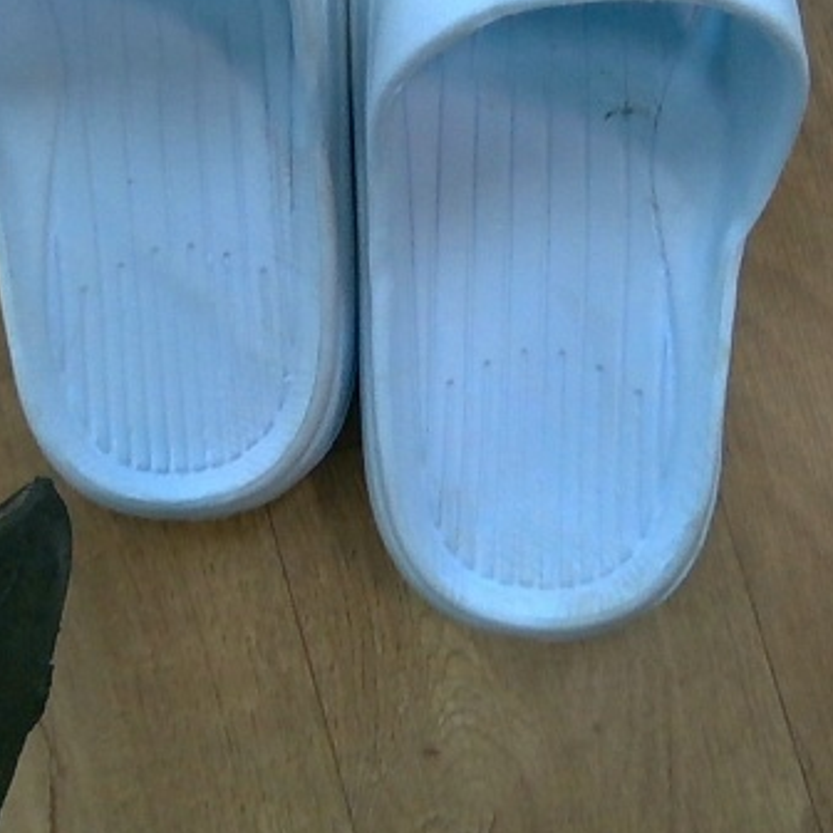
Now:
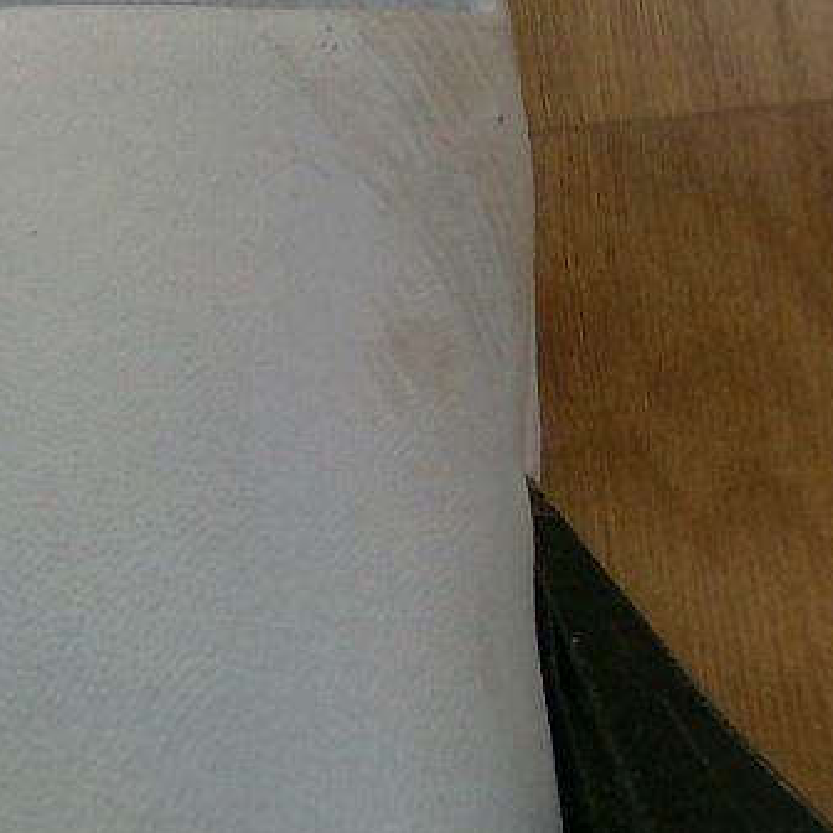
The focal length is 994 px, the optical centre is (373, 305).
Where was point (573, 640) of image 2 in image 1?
on the gripper
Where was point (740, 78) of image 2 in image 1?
out of view
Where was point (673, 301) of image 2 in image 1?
out of view
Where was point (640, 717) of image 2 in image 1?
on the gripper
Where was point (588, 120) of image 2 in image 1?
out of view
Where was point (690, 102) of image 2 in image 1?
out of view
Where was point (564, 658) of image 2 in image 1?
on the gripper
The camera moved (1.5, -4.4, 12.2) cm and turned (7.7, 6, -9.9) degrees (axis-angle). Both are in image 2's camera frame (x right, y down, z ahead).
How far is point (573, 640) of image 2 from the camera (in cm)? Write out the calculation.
Same point in image 1: it moves with the camera, so can't triangulate
Depth ≈ 7.0 cm
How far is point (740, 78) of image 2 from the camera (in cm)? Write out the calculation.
Same point in image 1: out of view, so can't triangulate
Depth ≈ 16.3 cm
